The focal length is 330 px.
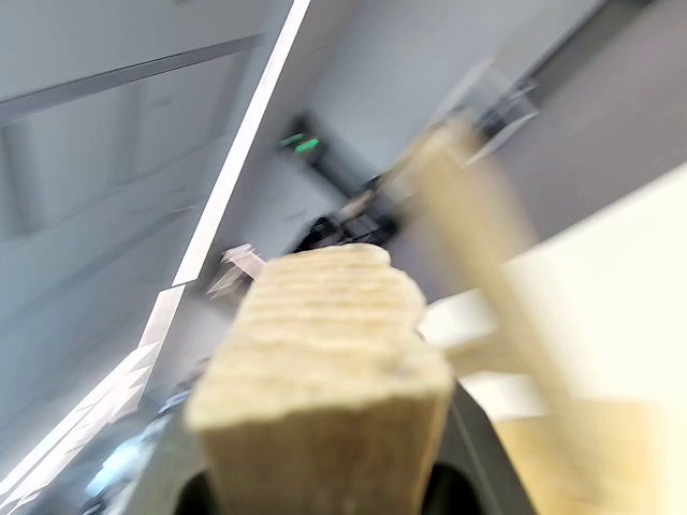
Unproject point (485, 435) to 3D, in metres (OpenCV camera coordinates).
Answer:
(0.027, 0.029, 0.061)

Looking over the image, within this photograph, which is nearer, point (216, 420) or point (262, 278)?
point (216, 420)

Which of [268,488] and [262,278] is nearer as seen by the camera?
[268,488]

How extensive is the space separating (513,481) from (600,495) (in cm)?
17.1

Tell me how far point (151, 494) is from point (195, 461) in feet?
0.034

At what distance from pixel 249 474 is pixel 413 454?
2.6 cm

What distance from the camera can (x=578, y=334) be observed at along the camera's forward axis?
0.320 metres

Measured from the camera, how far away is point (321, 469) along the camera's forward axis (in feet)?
0.168

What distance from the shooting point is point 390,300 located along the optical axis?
0.069 m

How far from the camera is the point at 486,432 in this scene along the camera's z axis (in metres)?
0.062

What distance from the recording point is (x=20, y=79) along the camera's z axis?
56.52 inches

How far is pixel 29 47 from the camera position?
4.518 feet

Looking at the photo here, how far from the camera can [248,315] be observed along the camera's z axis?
0.070 metres

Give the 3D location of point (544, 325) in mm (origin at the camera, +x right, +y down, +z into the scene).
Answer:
(104, 22, 165)

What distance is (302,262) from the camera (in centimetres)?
8.7

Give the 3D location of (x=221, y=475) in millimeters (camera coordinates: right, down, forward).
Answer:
(-19, 30, 51)

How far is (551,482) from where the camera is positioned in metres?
0.175
